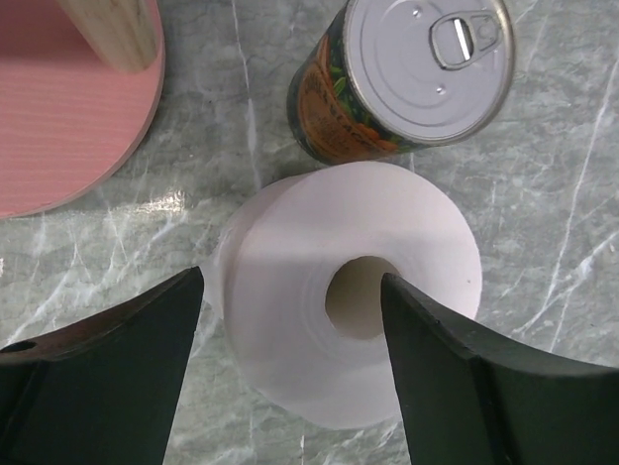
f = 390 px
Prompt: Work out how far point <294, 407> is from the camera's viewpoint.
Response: 15.4 centimeters, roughly.

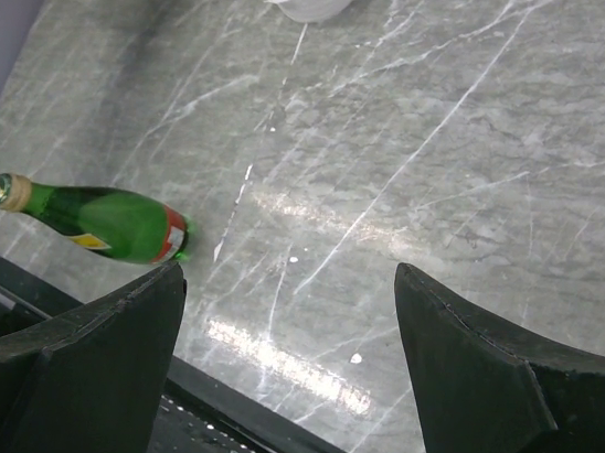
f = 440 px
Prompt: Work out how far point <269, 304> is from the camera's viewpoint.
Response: 41.4 centimeters, roughly.

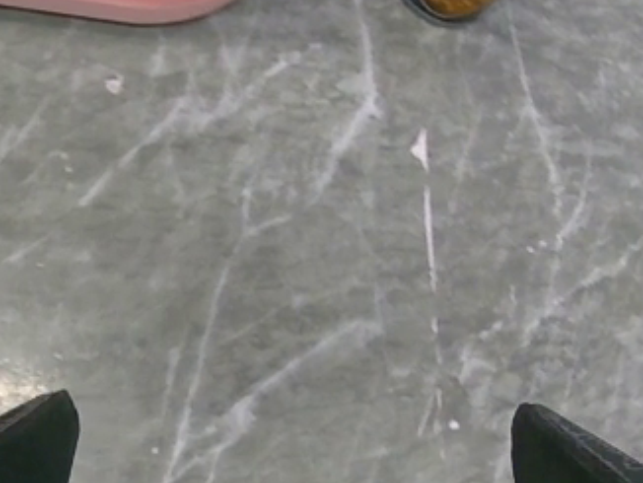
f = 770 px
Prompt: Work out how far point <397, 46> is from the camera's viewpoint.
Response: 48.0 centimeters, roughly.

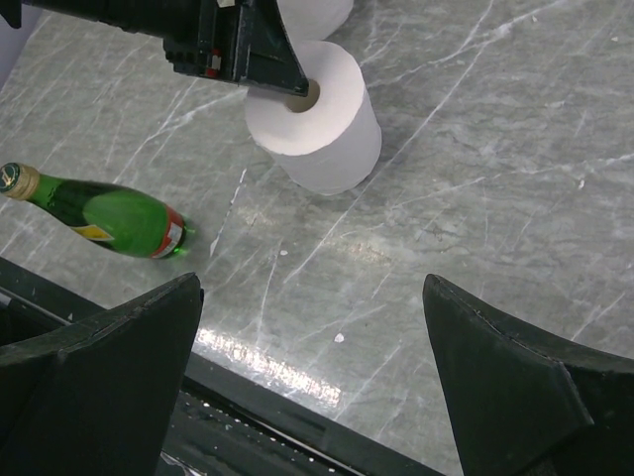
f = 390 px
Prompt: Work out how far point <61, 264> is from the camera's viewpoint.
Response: 50.7 centimeters, roughly.

